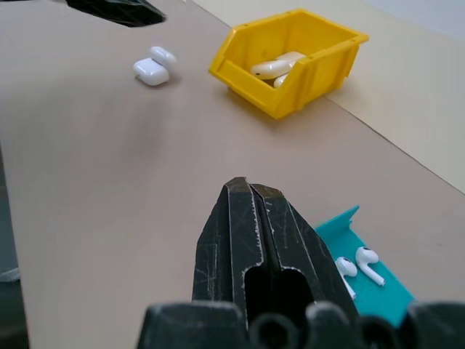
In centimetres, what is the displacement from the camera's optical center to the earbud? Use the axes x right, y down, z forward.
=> (10.5, 6.3, 21.8)
